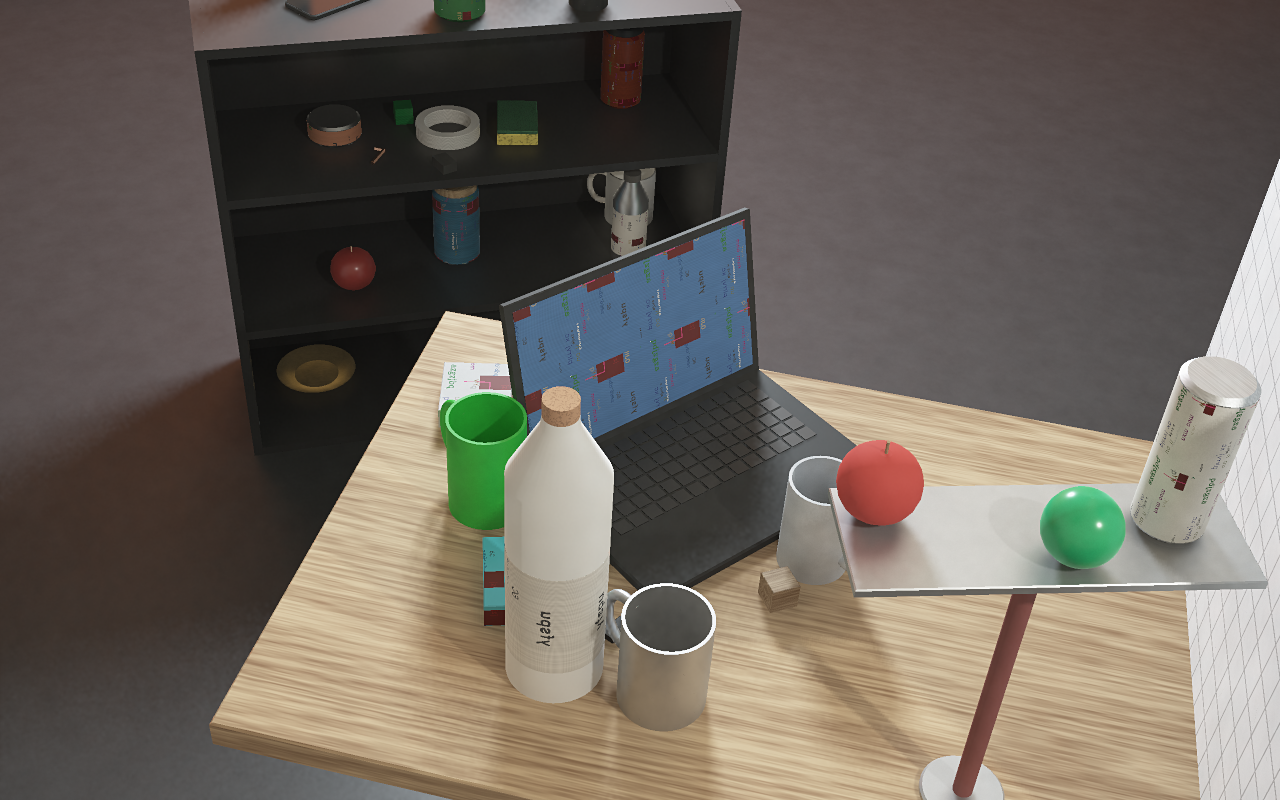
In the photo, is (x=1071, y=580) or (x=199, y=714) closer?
(x=1071, y=580)

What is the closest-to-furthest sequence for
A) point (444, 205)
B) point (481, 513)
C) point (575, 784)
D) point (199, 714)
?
1. point (575, 784)
2. point (481, 513)
3. point (199, 714)
4. point (444, 205)

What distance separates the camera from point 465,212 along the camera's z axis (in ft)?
8.266

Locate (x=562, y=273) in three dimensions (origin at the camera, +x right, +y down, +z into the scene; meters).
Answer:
(-0.134, -0.219, 2.587)

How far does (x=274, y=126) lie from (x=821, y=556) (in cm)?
140.6

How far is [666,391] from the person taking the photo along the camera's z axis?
159.5 centimetres

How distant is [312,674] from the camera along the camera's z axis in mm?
1320

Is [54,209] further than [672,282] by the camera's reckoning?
Yes

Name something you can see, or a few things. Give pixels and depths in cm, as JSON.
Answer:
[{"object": "mug", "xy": [811, 523], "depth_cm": 138.7}, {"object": "cube", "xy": [779, 589], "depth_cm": 139.1}]

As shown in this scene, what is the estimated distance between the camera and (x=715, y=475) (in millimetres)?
1531

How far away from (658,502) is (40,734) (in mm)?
1122

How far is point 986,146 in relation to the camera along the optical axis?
3540 millimetres

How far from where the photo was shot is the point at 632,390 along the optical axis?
5.128 feet

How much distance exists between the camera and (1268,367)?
51.64 inches

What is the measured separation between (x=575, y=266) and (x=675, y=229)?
221 millimetres

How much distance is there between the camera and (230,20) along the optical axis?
2.169 metres

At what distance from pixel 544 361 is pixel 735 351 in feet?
0.848

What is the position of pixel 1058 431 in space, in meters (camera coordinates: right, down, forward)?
(0.458, 0.034, 1.634)
